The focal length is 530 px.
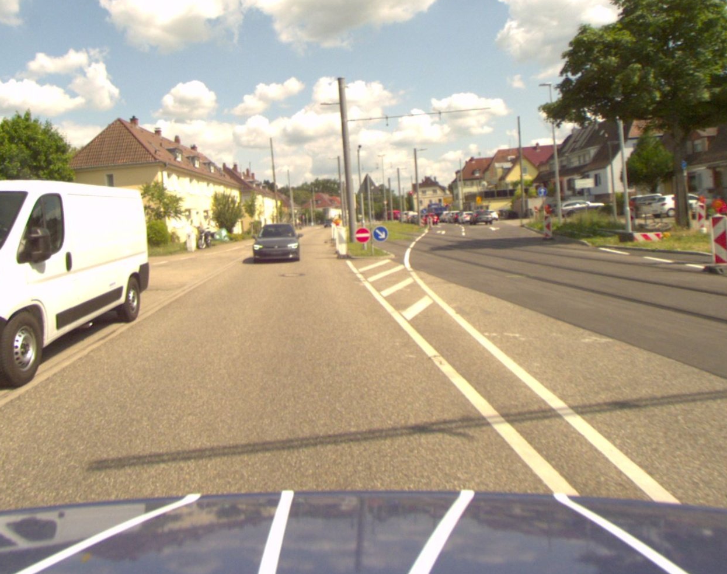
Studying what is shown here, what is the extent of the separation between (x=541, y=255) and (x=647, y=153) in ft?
102

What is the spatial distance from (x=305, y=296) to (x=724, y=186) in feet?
125

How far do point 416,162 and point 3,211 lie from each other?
55226 millimetres

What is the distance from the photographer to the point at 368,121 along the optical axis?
31278mm

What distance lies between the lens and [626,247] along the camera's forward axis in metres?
20.2

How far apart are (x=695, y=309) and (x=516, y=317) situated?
2.97 m

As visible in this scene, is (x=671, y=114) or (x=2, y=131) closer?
(x=671, y=114)

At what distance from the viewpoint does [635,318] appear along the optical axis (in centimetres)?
899

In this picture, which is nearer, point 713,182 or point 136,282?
point 136,282

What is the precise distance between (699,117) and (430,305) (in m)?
22.7

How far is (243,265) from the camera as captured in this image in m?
19.7

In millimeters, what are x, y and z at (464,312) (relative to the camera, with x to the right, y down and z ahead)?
(1649, 406, 9777)

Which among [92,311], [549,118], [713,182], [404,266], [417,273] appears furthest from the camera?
[713,182]

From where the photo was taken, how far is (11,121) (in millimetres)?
33200

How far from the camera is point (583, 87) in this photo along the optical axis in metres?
23.5

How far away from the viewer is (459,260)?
20.7 metres

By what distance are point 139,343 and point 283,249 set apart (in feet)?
39.5

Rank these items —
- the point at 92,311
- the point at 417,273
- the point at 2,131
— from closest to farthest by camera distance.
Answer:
the point at 92,311
the point at 417,273
the point at 2,131

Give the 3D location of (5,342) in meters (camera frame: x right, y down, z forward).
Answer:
(-3.40, 0.54, 4.66)

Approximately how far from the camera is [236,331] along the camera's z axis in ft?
26.7

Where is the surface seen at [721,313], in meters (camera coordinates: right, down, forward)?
(5.45, 0.35, 9.34)

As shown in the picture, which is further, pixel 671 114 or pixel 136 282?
pixel 671 114

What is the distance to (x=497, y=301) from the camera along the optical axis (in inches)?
428
